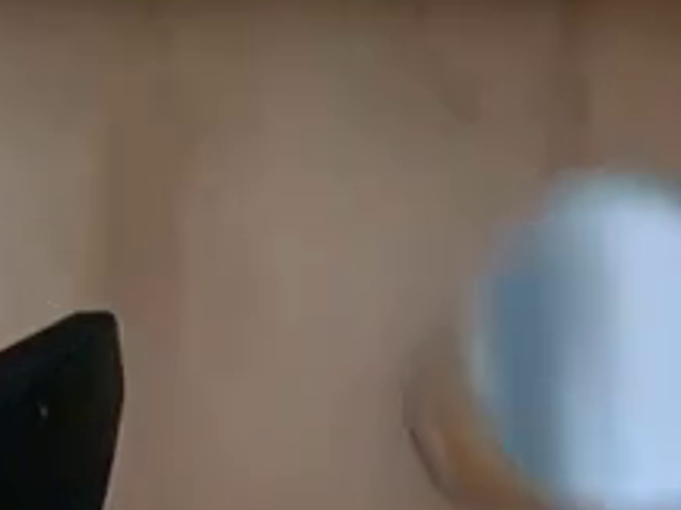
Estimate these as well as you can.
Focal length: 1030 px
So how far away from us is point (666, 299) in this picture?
about 0.195 m
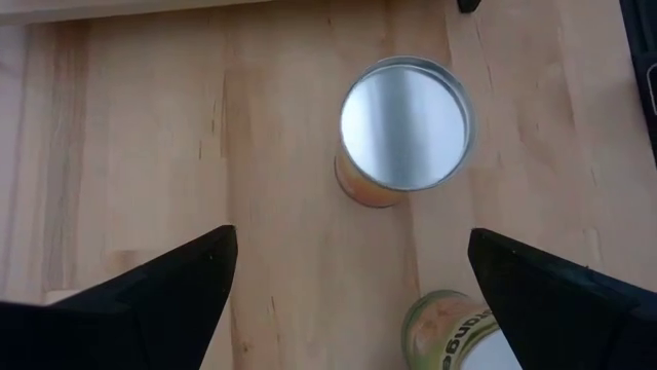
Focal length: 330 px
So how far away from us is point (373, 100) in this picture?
about 0.164 m
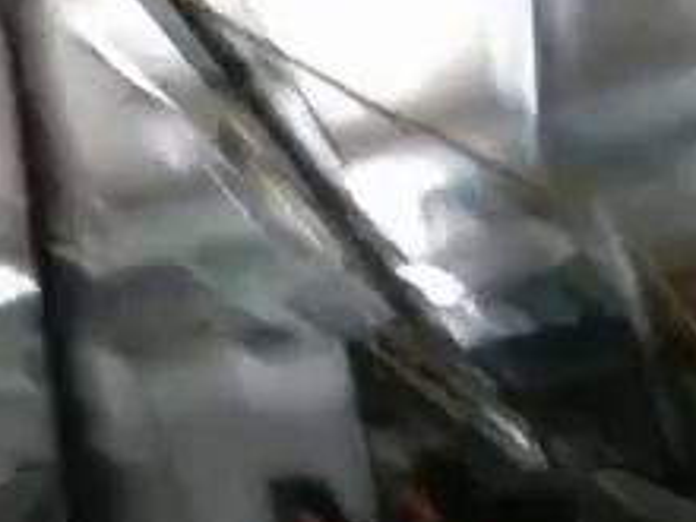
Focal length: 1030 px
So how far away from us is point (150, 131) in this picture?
about 3.440 m
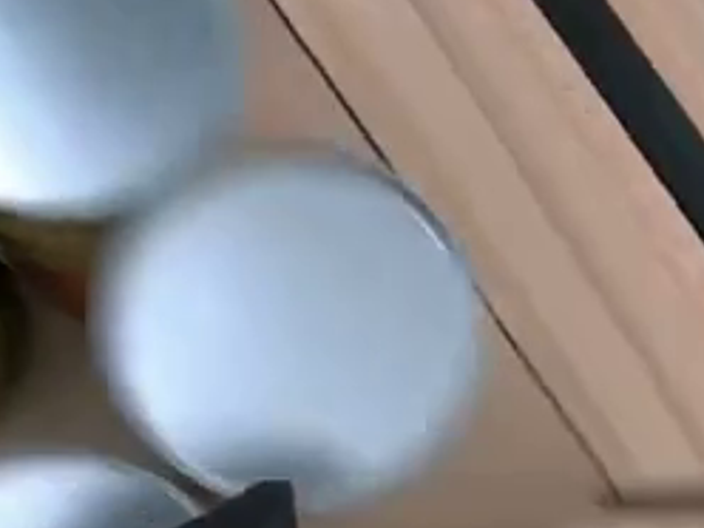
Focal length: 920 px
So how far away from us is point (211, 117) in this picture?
about 0.188 m
